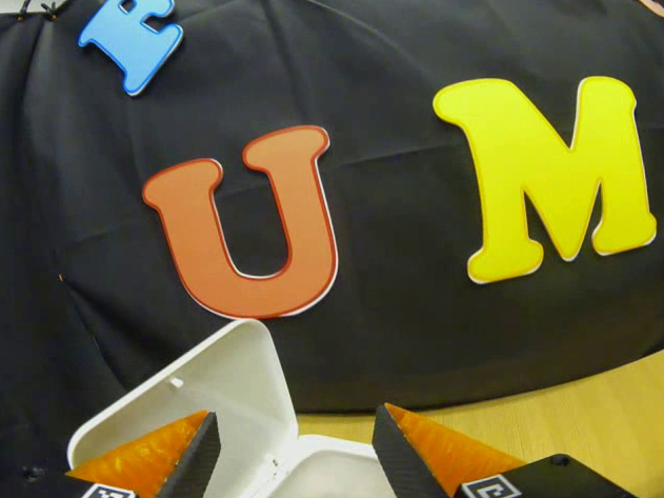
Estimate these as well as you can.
Is pixel column 12, row 307 more than 40 inches from where the picture was taken?
A: No B: Yes
=> A
What's the camera's distance to pixel column 220, row 24?
A: 16 inches B: 10 inches
=> A
If you measured from the camera, would pixel column 511, row 190 or pixel column 241, row 255 be closer?
A: pixel column 511, row 190 B: pixel column 241, row 255
=> A
Estimate the camera's range to pixel column 234, row 355.
A: 8 inches B: 23 inches C: 11 inches D: 16 inches
=> A
Distance of pixel column 296, row 312 from the lens?
A: 9 inches B: 19 inches
=> B
